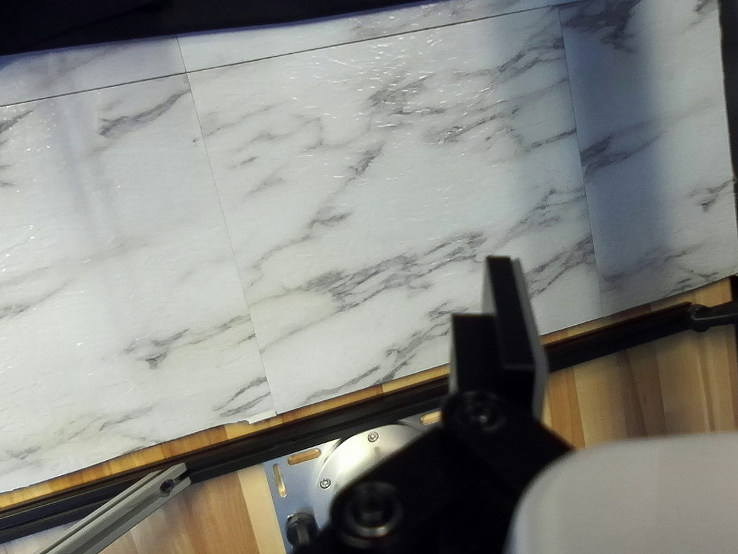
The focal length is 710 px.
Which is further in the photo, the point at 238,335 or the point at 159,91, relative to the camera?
the point at 238,335

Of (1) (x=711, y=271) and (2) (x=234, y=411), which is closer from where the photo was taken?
(2) (x=234, y=411)

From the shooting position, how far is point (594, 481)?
74mm

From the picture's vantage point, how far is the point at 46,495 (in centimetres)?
56.1

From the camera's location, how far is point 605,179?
61.7 cm

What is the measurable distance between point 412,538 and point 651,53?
0.609 metres

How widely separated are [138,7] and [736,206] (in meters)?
0.547

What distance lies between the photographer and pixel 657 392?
67.6 cm

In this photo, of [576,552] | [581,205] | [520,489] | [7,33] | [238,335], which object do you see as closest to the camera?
[576,552]

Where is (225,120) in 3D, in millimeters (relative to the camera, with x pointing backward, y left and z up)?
(-540, 107, 118)

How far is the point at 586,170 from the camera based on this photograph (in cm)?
61.1

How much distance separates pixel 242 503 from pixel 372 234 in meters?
0.249

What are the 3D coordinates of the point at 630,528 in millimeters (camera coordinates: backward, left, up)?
(-69, -26, -25)

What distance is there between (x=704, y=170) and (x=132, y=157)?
0.495 meters

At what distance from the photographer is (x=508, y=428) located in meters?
0.101

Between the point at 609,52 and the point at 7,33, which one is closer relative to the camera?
the point at 7,33

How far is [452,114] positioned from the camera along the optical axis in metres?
0.577

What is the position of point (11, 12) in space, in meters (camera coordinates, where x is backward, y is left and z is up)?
(-0.483, 0.235, 0.174)

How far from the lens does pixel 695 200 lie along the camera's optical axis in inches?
25.21

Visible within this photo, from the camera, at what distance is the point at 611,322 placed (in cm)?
64.5

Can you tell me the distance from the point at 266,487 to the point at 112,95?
33.0cm

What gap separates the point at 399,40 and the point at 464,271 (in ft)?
0.644

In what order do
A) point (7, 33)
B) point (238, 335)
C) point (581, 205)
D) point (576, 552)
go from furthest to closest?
point (581, 205) → point (238, 335) → point (7, 33) → point (576, 552)
